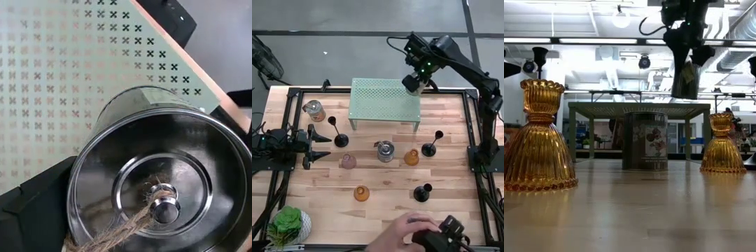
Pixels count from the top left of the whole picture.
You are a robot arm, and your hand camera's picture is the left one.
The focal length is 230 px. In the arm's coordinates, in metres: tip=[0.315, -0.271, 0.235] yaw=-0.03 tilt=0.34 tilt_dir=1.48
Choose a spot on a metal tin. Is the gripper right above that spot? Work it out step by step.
Metal tin: at (166, 189)
Going straight down, the gripper lands at: (166, 166)
Error right in the image ~ -0.003 m
Error up in the image ~ -0.003 m
Image right, in the arm's axes = (cos(yaw), sin(yaw)) = (cos(-0.03), sin(-0.03)) = (1.000, -0.030)
Image up, in the arm's axes = (-sin(yaw), cos(yaw)) = (0.030, 1.000)
Move = error right * image right + error up * image up = -0.003 * (1.000, -0.030) + (-0.003) * (0.030, 1.000) = (-0.003, -0.003) m
New position = tip + move = (0.315, -0.271) + (-0.003, -0.003) = (0.312, -0.274) m
Length of the move = sqrt((-0.003)**2 + (-0.003)**2) = 0.004 m
Lined up (within 0.02 m)? 0.004 < 0.02, so yes
